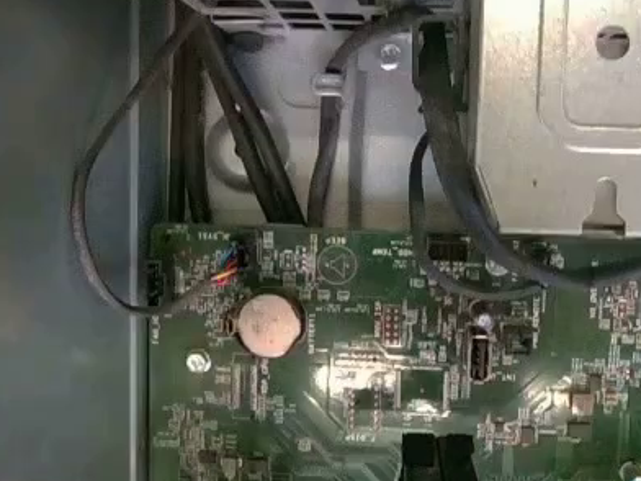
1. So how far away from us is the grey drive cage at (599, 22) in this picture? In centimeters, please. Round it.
About 11 cm from the camera.
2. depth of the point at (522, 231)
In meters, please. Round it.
0.12 m, roughly.
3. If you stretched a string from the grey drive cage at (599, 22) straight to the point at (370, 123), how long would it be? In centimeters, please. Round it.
11 cm or so.
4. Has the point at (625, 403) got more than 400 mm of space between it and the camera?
No
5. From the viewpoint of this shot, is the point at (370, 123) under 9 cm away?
No
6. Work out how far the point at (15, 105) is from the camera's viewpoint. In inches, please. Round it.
The depth is 6 in.
